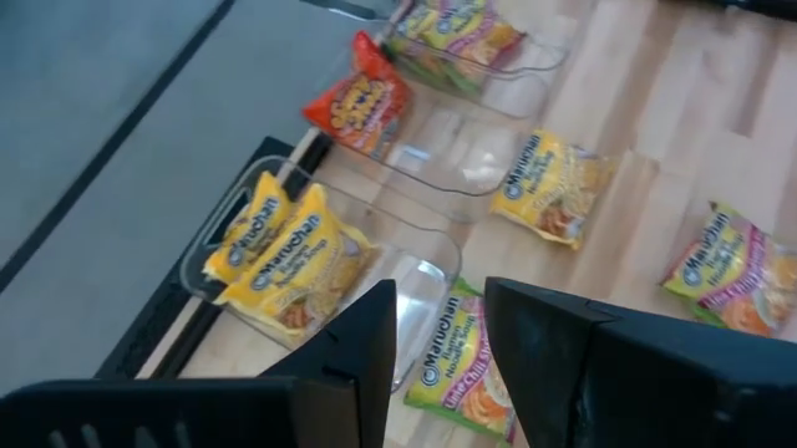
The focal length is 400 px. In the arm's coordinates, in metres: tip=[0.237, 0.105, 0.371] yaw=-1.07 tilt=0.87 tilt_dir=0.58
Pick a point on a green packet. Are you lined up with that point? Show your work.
Green packet: pixel (457, 391)
Spot straight below the gripper: (447, 413)
Error right in the picture ≈ 0.011 m
Error up in the picture ≈ 0.020 m
Picture right, in the arm's axes = (cos(yaw), sin(yaw)) = (cos(-1.07), sin(-1.07)) = (0.480, -0.877)
Picture up, in the arm's axes = (-sin(yaw), cos(yaw)) = (0.877, 0.480)
Move = error right × picture right + error up × picture up = 0.011 × (0.480, -0.877) + 0.020 × (0.877, 0.480) = (0.023, 0.000) m
Target = tip + move = (0.237, 0.105) + (0.023, 0.000) = (0.260, 0.105) m
Distance to move = √(0.023² + 0.000²) = 0.023 m
Lined up (within 0.02 m)? 0.023 ≥ 0.02, so no
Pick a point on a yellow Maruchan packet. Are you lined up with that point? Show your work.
Yellow Maruchan packet: pixel (561, 174)
Spot straight below the gripper: (447, 413)
Error right in the picture ≈ 0.149 m
Error up in the picture ≈ 0.252 m
Picture right, in the arm's axes = (cos(yaw), sin(yaw)) = (cos(-1.07), sin(-1.07)) = (0.480, -0.877)
Picture up, in the arm's axes = (-sin(yaw), cos(yaw)) = (0.877, 0.480)
Move = error right × picture right + error up × picture up = 0.149 × (0.480, -0.877) + 0.252 × (0.877, 0.480) = (0.293, -0.010) m
Target = tip + move = (0.237, 0.105) + (0.293, -0.010) = (0.530, 0.095) m
Distance to move = √(0.293² + (-0.010)²) = 0.293 m
Lined up (within 0.02 m)? 0.293 ≥ 0.02, so no
